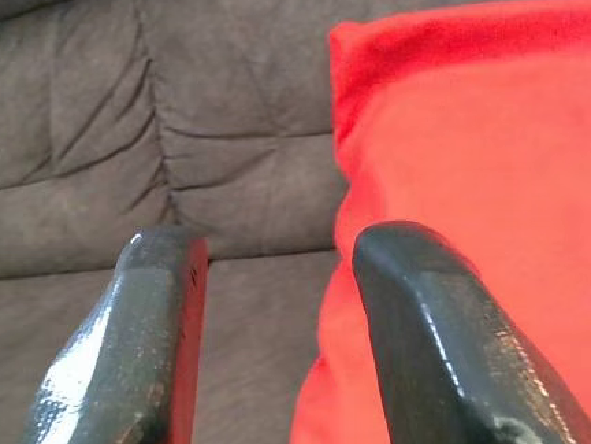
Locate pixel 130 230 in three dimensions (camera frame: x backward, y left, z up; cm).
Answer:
(-64.2, 19.6, -1.0)

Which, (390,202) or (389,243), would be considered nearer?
(389,243)

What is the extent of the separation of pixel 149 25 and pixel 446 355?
585 millimetres

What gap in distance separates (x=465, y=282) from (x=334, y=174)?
490 millimetres

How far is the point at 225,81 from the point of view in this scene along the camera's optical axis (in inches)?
22.23

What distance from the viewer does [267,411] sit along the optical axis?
0.438 m

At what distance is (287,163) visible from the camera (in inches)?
22.67

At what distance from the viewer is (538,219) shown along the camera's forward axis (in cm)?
36.2

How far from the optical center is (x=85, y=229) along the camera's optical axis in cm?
64.4

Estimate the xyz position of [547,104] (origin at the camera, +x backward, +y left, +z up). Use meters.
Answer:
(-0.430, -0.188, 0.088)

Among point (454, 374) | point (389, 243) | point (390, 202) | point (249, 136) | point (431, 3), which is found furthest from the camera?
point (249, 136)

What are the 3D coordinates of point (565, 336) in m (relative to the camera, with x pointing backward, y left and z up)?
(-0.302, -0.140, -0.060)

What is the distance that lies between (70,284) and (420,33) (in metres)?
0.477

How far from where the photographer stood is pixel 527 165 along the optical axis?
39.6 cm

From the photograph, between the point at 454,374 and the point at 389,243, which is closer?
the point at 454,374

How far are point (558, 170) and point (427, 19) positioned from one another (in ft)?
0.607

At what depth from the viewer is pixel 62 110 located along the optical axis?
610mm

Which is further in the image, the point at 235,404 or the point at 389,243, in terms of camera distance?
the point at 235,404

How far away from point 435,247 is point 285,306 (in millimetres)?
461

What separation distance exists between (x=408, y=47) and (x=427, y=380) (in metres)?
0.468

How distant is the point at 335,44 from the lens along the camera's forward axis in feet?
1.688

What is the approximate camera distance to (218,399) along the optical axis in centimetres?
46.2

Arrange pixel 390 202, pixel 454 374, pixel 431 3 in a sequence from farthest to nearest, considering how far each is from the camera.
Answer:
1. pixel 431 3
2. pixel 390 202
3. pixel 454 374
